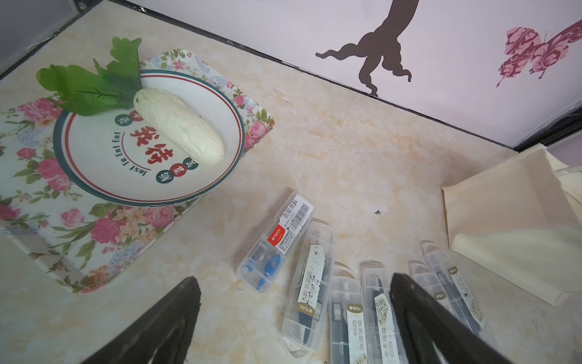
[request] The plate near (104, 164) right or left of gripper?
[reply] left
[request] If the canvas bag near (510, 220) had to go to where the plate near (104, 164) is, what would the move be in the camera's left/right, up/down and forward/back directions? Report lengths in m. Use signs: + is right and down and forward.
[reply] -0.532, -0.075, -0.072
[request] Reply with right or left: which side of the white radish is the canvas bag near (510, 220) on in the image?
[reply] right
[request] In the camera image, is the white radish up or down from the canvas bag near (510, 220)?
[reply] up
